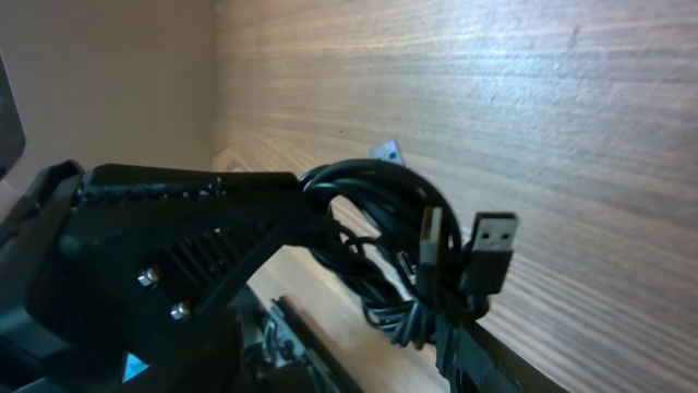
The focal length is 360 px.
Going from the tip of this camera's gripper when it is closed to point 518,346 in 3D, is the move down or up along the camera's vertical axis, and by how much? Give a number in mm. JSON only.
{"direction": "down", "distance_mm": 67}

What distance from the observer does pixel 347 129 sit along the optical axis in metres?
0.377

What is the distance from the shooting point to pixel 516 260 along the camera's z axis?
23.4 cm

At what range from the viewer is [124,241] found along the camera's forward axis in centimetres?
10.7

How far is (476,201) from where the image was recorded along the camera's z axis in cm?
25.5

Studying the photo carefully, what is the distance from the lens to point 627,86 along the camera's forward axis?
0.585ft

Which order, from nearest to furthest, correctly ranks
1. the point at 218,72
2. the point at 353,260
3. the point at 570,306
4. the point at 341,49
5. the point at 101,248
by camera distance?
the point at 101,248 < the point at 353,260 < the point at 570,306 < the point at 341,49 < the point at 218,72

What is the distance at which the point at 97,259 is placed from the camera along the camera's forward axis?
0.104 metres

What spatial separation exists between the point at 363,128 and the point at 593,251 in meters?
0.222

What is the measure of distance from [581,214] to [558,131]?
50 millimetres

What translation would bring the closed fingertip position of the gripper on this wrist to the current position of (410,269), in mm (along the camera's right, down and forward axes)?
(23, -9, 32)

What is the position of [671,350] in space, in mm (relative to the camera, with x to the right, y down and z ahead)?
(160, 76, 172)

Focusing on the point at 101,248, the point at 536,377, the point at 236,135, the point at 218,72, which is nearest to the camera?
the point at 536,377

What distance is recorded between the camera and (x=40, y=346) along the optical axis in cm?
9.2

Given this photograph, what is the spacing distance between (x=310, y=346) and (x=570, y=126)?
378mm

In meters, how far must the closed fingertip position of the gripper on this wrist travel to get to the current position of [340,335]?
0.350

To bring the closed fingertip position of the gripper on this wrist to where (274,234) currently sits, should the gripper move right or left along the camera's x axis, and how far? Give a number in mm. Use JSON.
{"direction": "left", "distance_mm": 27}

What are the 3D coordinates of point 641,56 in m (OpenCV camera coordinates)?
(0.146, -0.069, 0.173)

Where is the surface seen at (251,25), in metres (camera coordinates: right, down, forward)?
(-0.152, -0.275, 0.569)

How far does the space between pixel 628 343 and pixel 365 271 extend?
0.148 metres

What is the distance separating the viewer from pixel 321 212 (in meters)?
0.146

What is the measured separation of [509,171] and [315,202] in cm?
15.2

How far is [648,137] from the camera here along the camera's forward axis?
0.567 feet

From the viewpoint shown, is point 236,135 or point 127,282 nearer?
point 127,282

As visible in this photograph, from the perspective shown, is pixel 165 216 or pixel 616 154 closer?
pixel 165 216

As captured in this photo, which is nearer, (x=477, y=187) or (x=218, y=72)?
(x=477, y=187)

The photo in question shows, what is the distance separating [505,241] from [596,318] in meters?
0.144
